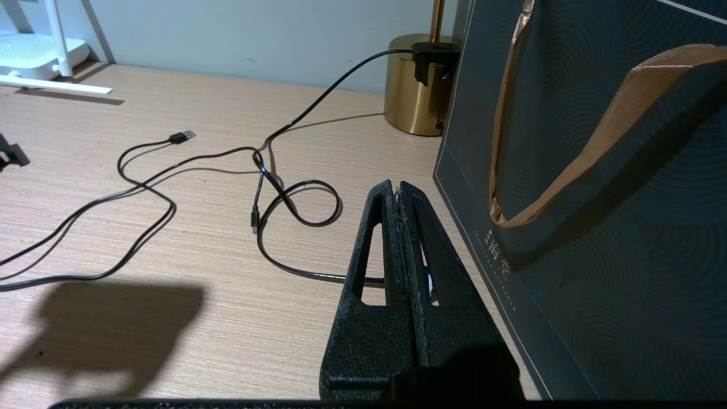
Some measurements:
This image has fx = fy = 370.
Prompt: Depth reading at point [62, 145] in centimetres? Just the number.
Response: 46.7

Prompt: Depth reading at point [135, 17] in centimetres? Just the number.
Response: 58.4

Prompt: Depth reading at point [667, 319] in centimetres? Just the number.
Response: 17.0

